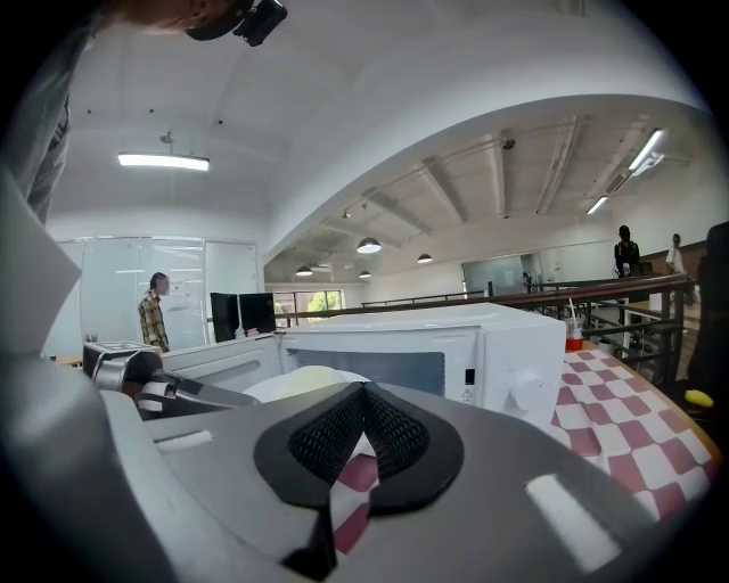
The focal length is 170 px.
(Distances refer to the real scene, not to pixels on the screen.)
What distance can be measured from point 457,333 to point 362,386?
0.15m

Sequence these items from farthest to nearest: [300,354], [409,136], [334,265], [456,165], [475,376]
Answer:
[334,265] → [456,165] → [409,136] → [300,354] → [475,376]

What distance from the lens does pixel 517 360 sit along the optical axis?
5.52 inches

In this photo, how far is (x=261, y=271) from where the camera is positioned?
2.99 meters

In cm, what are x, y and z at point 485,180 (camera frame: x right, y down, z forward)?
(277.3, -260.3, 309.0)

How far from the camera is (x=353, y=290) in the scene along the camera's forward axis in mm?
5493

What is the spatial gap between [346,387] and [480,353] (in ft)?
0.56

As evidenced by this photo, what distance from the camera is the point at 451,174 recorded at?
3076mm

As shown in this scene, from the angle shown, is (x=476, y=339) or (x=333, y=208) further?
(x=333, y=208)

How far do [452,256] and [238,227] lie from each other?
5429mm

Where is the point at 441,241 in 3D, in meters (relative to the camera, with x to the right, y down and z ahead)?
(2.347, -1.582, 4.989)

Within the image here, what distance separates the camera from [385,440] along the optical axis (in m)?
0.08

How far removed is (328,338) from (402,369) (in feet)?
1.01

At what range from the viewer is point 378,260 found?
557.2cm

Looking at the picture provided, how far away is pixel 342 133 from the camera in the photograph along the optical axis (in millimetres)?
1541

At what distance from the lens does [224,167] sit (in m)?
2.08

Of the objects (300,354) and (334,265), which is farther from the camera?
(334,265)

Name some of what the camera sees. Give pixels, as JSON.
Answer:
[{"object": "plate", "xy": [271, 388]}]
